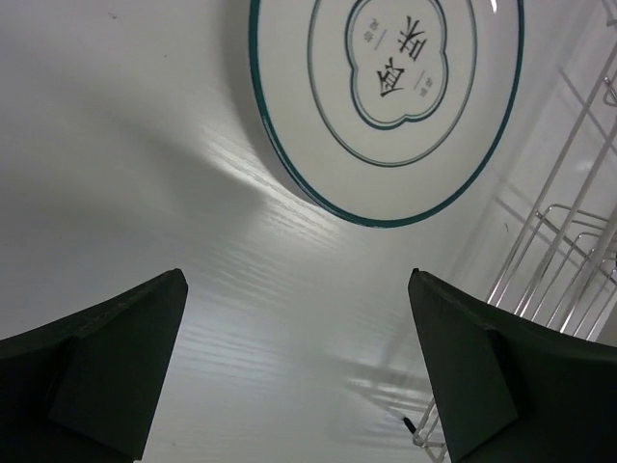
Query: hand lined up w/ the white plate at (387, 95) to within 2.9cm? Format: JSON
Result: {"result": false}
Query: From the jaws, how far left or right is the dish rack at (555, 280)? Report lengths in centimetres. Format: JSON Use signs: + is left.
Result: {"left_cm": -24.6}
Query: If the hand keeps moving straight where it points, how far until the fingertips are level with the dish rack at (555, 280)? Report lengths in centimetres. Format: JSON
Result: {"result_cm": 11.6}
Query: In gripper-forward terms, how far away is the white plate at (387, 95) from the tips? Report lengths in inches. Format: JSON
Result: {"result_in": 4.4}
